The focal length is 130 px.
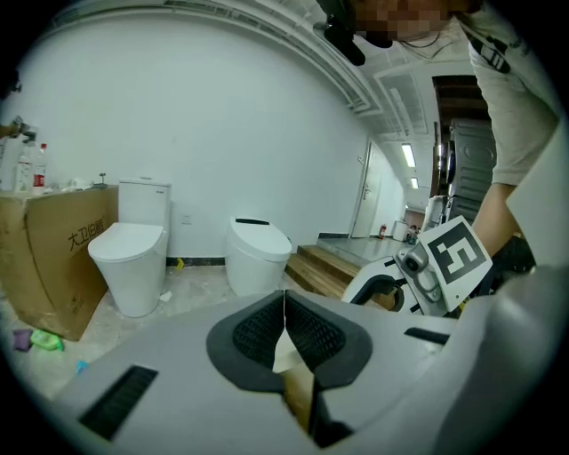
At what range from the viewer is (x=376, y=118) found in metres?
2.038

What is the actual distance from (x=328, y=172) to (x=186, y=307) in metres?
2.208

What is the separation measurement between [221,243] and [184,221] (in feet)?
1.342

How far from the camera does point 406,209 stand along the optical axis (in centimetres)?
532.4

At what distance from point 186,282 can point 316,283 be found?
1.162 m

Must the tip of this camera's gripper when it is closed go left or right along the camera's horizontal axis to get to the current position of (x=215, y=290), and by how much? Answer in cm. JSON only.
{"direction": "left", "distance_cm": 55.8}

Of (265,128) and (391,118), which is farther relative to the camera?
(391,118)

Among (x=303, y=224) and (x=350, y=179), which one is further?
(x=350, y=179)

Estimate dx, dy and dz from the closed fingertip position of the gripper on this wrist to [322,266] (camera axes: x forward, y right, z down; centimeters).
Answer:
(143.6, 44.8, 43.6)

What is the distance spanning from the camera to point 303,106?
1352 millimetres

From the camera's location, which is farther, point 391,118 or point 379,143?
point 379,143

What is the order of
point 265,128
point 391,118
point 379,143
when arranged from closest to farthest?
point 265,128, point 391,118, point 379,143

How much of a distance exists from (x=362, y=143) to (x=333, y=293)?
278.0 cm

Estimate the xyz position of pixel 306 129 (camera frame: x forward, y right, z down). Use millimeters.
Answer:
(1468, 276, -1218)

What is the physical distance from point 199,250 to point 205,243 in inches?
3.75

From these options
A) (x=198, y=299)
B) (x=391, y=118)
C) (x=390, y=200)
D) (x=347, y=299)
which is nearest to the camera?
(x=347, y=299)

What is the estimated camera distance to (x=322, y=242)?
205.0 cm

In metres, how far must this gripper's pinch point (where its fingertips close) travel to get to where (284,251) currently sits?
0.724

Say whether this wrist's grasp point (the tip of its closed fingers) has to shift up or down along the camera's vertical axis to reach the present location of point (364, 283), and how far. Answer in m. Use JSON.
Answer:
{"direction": "down", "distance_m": 0.028}

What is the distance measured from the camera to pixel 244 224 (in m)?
1.066

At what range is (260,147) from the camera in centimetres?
123.6

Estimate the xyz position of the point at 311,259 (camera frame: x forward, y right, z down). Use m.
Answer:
(1.683, 0.351, 0.444)

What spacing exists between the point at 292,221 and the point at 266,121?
1.201 meters

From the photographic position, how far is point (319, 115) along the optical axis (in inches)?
59.79

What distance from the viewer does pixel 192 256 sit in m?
1.134

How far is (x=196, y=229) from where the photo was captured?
1105mm

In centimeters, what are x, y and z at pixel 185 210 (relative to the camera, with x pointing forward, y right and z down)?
(101.0, -86.0, -13.5)
